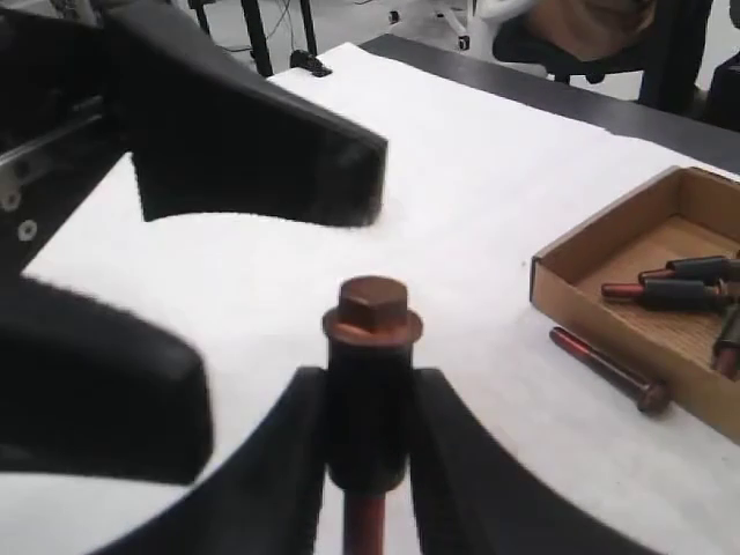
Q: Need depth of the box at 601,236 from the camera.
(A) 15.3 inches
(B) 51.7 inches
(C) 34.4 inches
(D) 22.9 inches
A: (A)
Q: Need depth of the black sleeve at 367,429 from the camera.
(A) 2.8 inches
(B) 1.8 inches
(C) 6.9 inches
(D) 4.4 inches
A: (D)
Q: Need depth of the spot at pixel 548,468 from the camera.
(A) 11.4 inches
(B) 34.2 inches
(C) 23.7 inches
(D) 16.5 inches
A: (A)
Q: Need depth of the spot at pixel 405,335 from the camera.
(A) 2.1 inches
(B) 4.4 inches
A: (B)
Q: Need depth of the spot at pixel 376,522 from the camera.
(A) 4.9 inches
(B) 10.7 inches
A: (A)
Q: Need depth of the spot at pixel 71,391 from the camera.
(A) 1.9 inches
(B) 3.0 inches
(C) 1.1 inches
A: (B)
